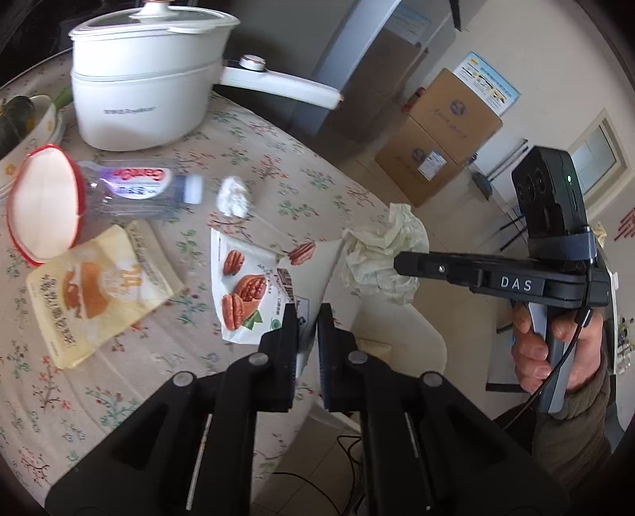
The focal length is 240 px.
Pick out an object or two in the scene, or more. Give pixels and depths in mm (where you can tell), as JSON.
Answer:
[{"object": "empty water bottle", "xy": [135, 191]}, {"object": "white tissue ball", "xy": [234, 197], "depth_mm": 245}, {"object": "white pot", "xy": [147, 91], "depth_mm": 180}, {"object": "yellow bread packet", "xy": [91, 294]}, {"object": "floral table", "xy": [302, 179], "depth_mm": 349}, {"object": "white pecan snack packet", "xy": [254, 294]}]

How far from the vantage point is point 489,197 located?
197.9 centimetres

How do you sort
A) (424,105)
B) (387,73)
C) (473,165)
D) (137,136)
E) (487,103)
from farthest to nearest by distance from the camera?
1. (473,165)
2. (424,105)
3. (487,103)
4. (387,73)
5. (137,136)

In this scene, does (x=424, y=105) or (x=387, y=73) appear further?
(x=424, y=105)

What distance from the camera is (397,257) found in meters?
0.175

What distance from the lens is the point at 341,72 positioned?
37.9 centimetres

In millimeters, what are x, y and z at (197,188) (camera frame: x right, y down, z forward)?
(-109, -61, 222)

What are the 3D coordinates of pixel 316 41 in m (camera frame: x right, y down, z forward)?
(0.020, -0.417, 0.355)

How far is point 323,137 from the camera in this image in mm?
530

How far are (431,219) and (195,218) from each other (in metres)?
1.149

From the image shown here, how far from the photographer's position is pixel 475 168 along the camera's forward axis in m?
2.057

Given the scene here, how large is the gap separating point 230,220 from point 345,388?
0.768 ft

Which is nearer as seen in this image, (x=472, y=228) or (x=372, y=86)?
(x=372, y=86)

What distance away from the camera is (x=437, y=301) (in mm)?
822

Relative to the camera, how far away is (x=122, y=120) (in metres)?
0.191

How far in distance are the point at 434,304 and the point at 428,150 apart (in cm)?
65.2

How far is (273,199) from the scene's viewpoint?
30.7cm

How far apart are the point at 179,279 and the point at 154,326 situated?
5.2 centimetres
